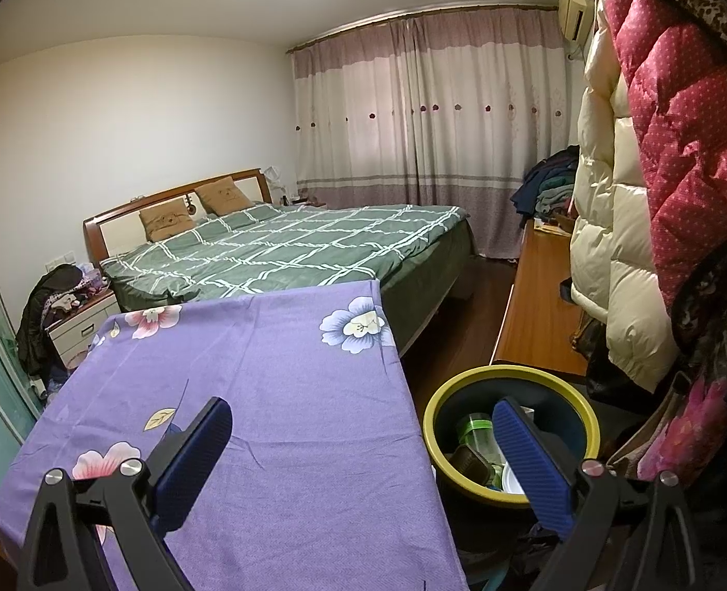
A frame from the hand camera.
the depth at the surface at (x=297, y=132)? [centimeters] 340.2 cm
the depth at the surface at (x=222, y=206)? [centimeters] 255.9 cm
the depth at the surface at (x=611, y=336)? [centimeters] 28.5 cm
the depth at the surface at (x=173, y=377)? [centimeters] 40.6 cm
